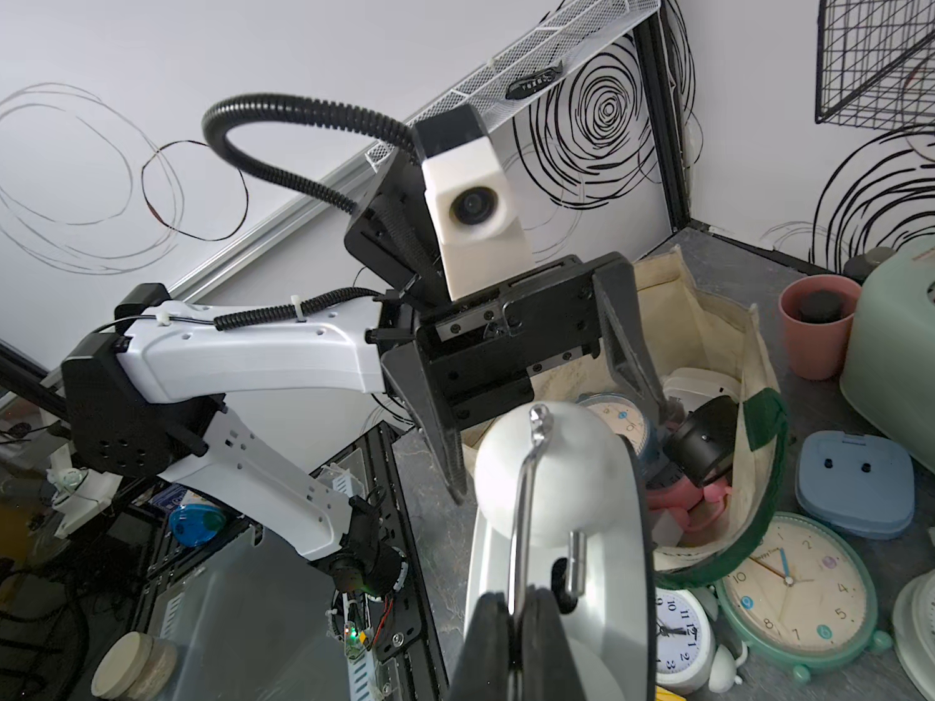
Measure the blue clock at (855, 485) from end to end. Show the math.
Physical span: about 9.4 cm
Opposite edges: (849, 533), (863, 435)
Apparent span = sqrt((863 - 849)^2 + (533 - 435)^2) = 99 px
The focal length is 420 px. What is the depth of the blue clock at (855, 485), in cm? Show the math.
Distance = focal length * physical span / apparent span = 420 * 9.4 / 99 = 39.9 cm
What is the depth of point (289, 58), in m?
0.532
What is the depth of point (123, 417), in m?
0.310
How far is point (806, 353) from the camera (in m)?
0.491
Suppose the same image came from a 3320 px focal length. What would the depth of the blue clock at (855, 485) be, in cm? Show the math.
Distance = focal length * physical span / apparent span = 3320 * 9.4 / 99 = 315.2 cm
